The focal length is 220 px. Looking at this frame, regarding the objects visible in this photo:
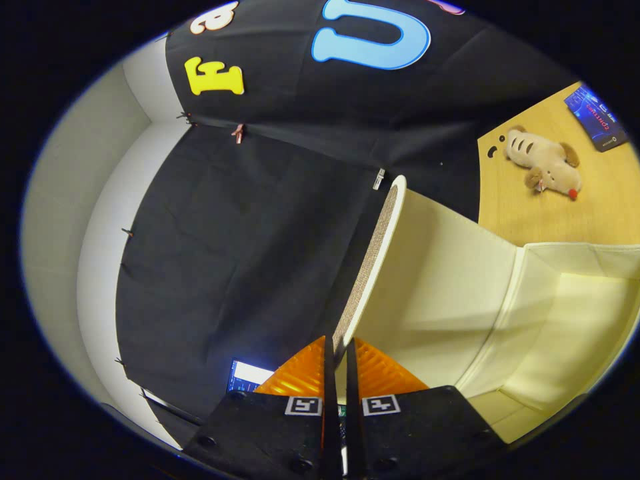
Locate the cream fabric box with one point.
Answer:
[576,313]

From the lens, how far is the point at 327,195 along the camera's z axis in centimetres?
89.5

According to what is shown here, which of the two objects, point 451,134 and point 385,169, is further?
point 385,169

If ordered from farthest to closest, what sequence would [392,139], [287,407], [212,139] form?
[212,139], [392,139], [287,407]

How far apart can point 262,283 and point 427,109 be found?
95.4cm

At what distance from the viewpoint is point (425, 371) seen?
0.152 meters

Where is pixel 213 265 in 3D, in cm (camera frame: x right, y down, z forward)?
(-46.3, 12.1, 86.3)

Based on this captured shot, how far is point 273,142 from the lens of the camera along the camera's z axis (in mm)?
989

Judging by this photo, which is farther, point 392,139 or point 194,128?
point 194,128

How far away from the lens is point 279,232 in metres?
0.873

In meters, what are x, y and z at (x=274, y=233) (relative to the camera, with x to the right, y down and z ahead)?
(-0.186, -0.033, 0.875)

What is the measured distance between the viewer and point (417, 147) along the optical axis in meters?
0.722

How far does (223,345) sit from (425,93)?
1315 mm

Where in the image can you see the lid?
[376, 253]

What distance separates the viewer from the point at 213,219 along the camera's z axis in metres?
0.918

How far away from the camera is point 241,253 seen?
870 mm

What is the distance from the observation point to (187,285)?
0.846 meters

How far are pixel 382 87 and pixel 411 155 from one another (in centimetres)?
34.8

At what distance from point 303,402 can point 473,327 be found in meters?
0.182
